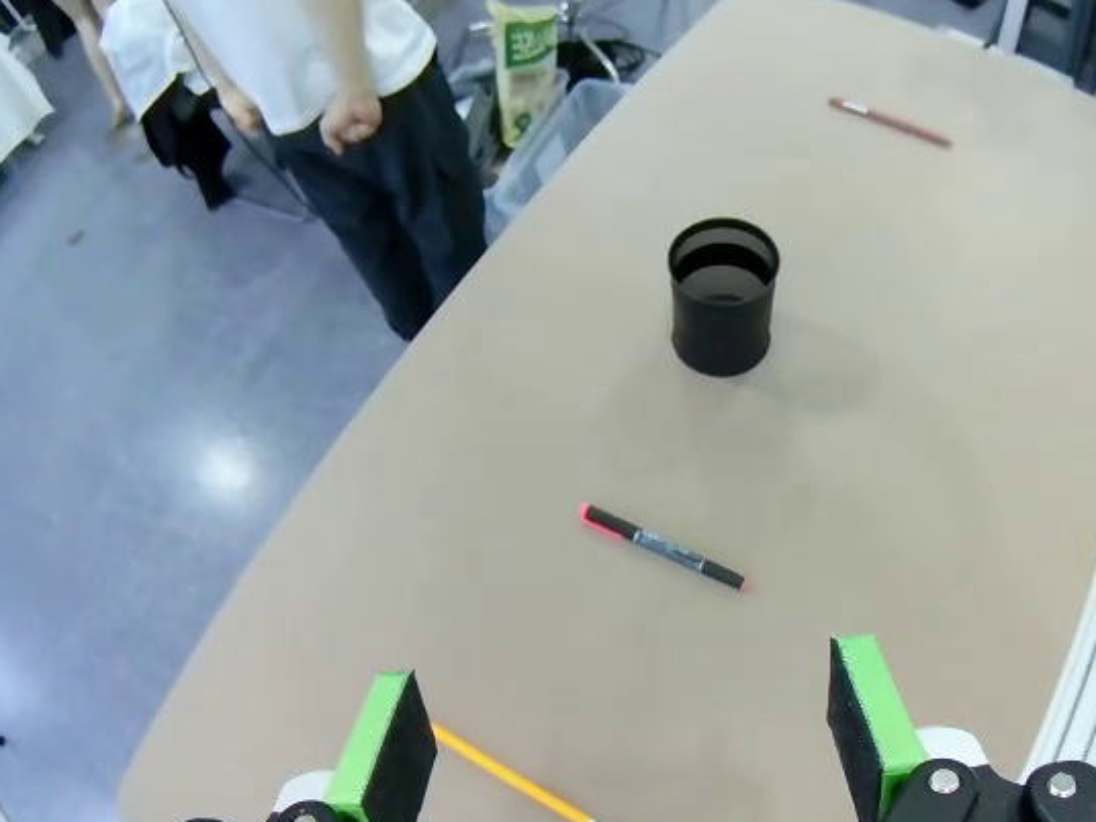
* **the pen holder near [724, 262] long side:** 12.6 cm
* **the pen holder near [724, 262] camera range:** 56.5 cm
* **the pen holder near [724, 262] - width:** 7.1 cm
* **deeper object, the red-and-black marker near [594, 514] vs the yellow pencil near [569, 814]:** The red-and-black marker
